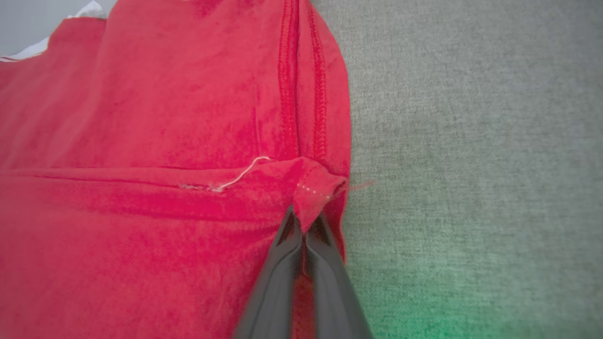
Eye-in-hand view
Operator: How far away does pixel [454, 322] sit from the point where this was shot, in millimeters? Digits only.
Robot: 78
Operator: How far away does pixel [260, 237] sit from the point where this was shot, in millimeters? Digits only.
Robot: 100
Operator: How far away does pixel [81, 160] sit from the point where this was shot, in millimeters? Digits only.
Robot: 130
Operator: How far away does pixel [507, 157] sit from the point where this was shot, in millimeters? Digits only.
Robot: 94
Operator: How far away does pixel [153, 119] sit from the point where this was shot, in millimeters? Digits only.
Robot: 133
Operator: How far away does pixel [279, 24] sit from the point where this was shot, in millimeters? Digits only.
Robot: 137
